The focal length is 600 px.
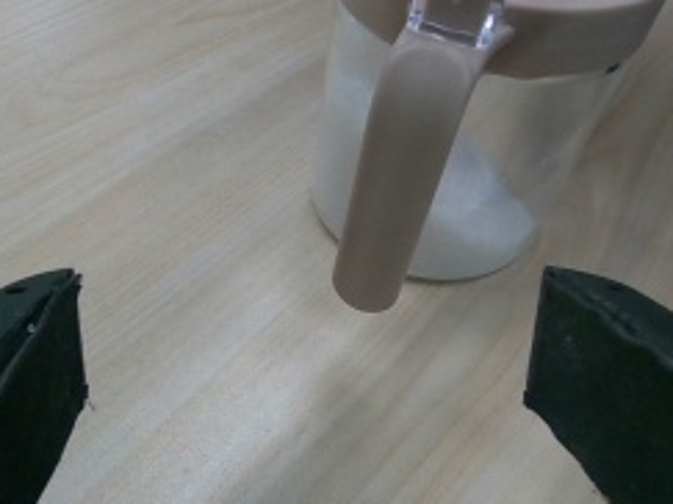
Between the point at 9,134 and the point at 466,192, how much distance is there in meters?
0.17

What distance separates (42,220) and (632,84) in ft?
0.86

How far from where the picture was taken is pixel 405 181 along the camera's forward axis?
129 millimetres

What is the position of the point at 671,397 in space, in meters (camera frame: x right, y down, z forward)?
(0.038, 0.017, 0.073)

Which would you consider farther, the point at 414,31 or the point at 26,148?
the point at 26,148

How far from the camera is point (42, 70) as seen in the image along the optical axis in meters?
0.25

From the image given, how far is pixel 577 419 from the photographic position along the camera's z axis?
8.9 centimetres

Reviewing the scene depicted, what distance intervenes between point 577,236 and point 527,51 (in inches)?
4.07

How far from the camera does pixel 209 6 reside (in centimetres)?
30.2

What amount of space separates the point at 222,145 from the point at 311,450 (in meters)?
0.12

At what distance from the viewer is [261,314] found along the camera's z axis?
7.05 inches

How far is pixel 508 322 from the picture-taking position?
19.0cm

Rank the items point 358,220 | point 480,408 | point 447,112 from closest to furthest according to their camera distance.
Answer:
point 447,112 < point 358,220 < point 480,408

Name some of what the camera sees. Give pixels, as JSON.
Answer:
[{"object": "jar", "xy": [474, 103]}]

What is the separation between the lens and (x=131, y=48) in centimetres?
26.8

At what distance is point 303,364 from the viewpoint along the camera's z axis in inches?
6.67

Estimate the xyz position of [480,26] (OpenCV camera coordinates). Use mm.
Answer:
(27, -43, 119)

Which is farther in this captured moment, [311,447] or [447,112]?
[311,447]
